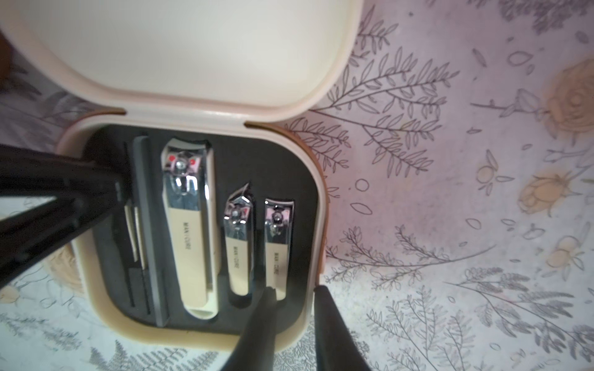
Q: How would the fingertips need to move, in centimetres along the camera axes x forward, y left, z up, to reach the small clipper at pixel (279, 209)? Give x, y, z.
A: -0.5, 0.7, 4.0
